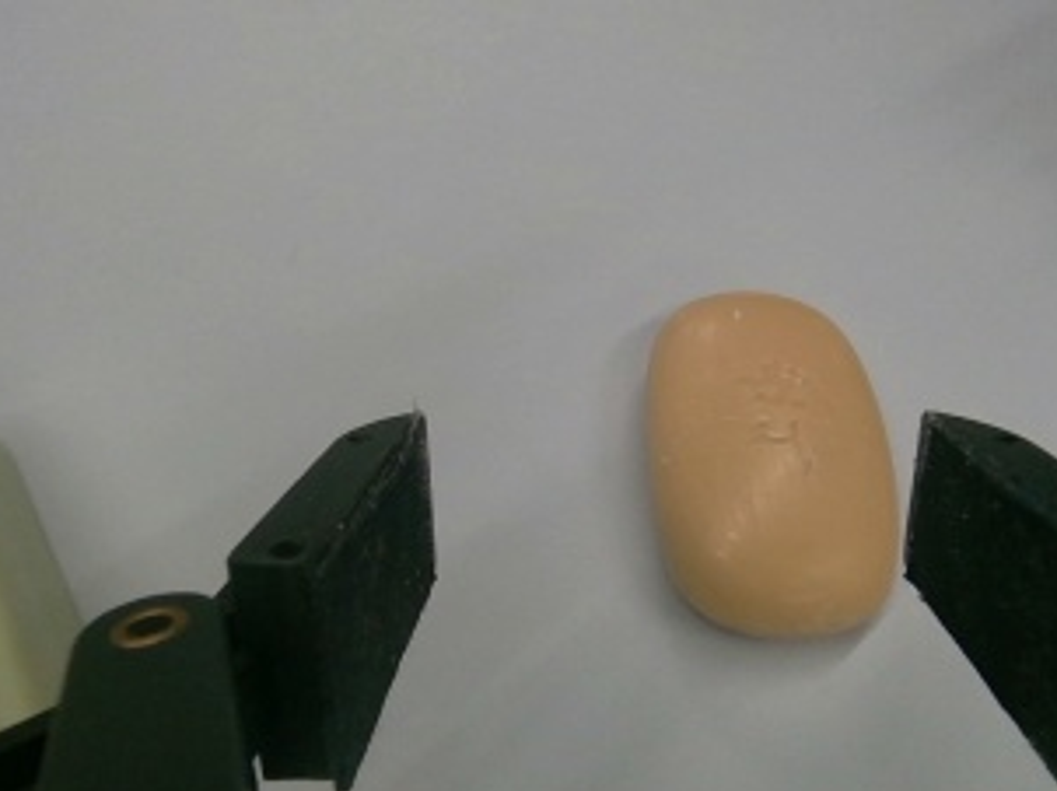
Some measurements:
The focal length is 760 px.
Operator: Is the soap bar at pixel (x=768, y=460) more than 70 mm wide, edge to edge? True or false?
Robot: False.
